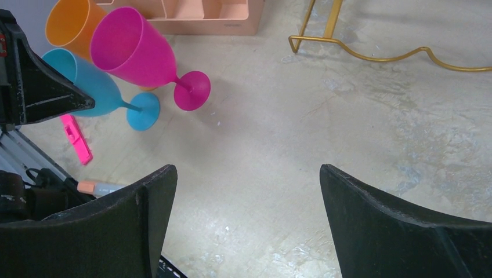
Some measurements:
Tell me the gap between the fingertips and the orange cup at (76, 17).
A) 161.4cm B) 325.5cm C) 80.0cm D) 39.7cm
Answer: D) 39.7cm
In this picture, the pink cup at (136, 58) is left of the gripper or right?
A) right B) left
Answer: B) left
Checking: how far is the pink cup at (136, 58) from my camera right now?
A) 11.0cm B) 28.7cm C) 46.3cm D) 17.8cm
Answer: B) 28.7cm
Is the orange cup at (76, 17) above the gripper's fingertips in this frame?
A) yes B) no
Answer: A) yes
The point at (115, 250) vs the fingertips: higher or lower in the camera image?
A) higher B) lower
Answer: B) lower
